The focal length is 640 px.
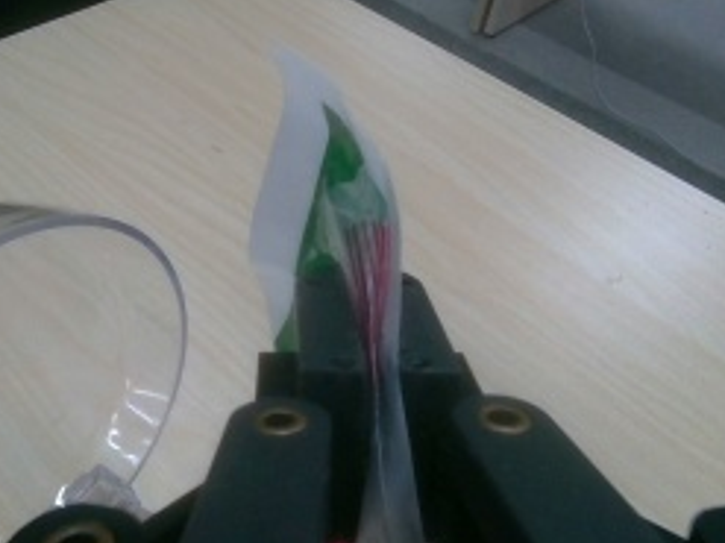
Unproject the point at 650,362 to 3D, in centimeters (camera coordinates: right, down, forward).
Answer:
(13.9, 4.5, 32.9)

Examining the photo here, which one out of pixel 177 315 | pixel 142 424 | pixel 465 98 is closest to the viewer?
pixel 142 424

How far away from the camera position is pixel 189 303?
12.03 inches

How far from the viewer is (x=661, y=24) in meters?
1.922

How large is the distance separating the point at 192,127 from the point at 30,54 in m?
0.133

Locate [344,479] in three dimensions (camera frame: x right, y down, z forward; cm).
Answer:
(-0.2, 2.6, 8.1)

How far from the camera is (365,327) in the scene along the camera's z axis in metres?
0.091

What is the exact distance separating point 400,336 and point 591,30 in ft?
6.529

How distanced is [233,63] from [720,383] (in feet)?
1.130

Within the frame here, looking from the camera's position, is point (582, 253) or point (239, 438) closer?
point (239, 438)

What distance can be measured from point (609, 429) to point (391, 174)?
181mm

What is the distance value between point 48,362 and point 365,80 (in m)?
0.282

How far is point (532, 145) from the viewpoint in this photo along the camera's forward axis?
426 mm

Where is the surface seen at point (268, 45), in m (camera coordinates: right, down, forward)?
(-0.068, -0.162, 0.453)

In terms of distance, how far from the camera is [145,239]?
31.8 cm

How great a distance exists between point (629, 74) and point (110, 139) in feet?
5.435

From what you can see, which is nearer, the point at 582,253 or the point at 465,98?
the point at 582,253

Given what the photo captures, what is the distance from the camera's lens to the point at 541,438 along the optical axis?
6.9cm

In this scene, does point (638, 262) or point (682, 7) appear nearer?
point (638, 262)

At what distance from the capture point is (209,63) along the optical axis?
429 millimetres

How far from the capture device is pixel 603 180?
414mm

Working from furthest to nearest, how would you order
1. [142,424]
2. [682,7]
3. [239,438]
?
[682,7] > [142,424] > [239,438]

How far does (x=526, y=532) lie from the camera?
0.056 meters
